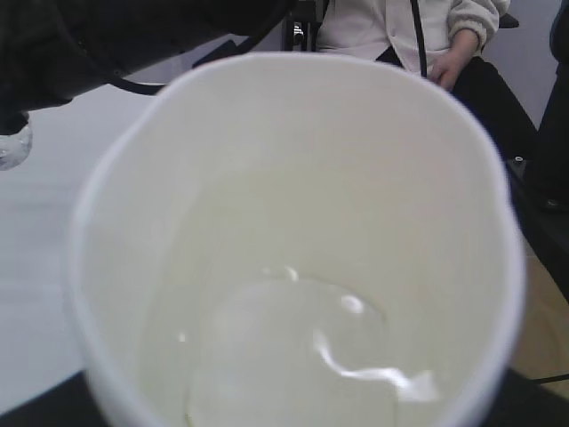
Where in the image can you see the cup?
(293,178)

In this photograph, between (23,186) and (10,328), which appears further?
(23,186)

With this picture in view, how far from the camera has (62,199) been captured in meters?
0.42

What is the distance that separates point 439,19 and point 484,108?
0.936 feet

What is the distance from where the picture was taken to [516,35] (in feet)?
4.63

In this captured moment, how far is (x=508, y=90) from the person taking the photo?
1304mm

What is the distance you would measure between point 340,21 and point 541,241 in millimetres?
936

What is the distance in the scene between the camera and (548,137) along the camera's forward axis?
38.5cm

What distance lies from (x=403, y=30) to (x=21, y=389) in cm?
110.2

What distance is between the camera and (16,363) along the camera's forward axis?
10.64 inches

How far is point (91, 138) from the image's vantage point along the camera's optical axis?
51.9 centimetres

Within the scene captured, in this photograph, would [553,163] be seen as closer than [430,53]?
Yes

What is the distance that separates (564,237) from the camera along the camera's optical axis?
0.37m

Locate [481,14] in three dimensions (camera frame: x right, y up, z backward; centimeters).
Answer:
(48.0, 45.0, -107.6)

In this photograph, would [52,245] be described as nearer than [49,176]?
Yes

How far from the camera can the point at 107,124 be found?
0.55 metres

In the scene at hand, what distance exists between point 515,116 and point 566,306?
1.01m

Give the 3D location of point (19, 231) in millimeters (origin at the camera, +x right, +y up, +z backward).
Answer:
(-226, -28, -376)
